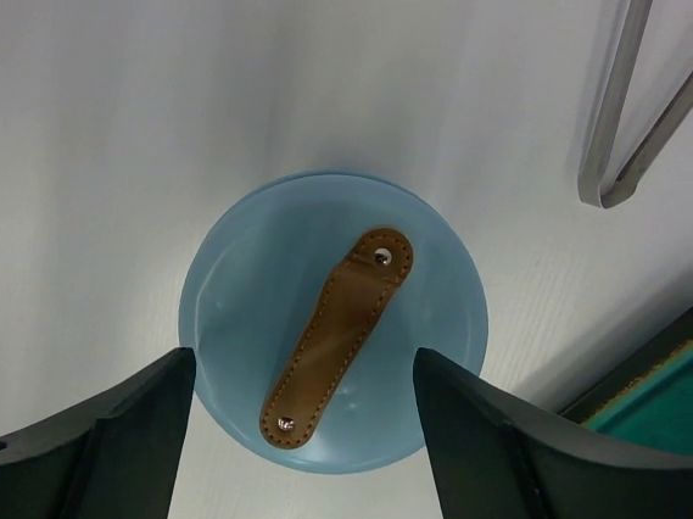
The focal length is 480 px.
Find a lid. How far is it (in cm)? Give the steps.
Location: (303, 360)
Edge pixels: (238, 440), (421, 201)
Size in pixels = √((421 − 238)² + (440 − 201)²) = 301 px
Actual size ≈ 10.2 cm
Distance = focal length × actual size ÷ size in pixels = 480 × 10.2 ÷ 301 = 16.3 cm
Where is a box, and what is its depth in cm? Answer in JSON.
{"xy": [659, 407], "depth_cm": 31.7}
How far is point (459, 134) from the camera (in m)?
0.29
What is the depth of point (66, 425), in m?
0.09
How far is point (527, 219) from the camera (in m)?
0.30
